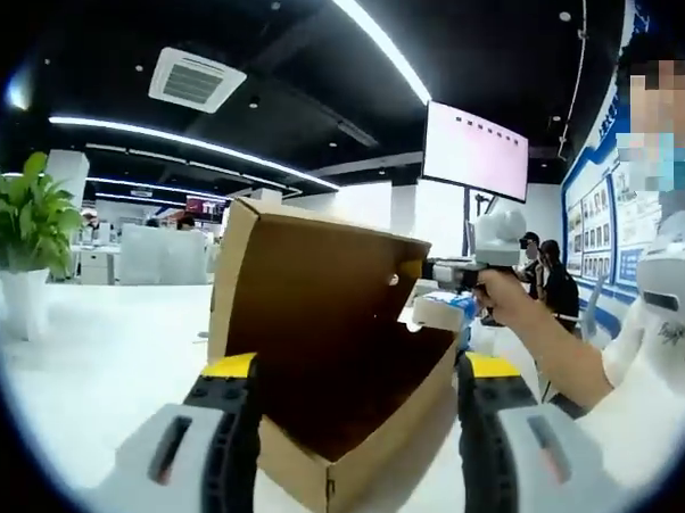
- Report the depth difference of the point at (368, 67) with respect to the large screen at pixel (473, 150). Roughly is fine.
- Approximately 1.1 m.
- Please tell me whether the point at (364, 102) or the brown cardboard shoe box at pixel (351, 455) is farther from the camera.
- The point at (364, 102).
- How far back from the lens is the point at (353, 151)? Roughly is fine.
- Approximately 4.2 m.
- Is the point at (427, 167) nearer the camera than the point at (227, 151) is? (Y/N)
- Y.
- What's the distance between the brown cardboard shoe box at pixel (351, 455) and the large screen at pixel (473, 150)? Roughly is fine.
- Approximately 1.1 m.
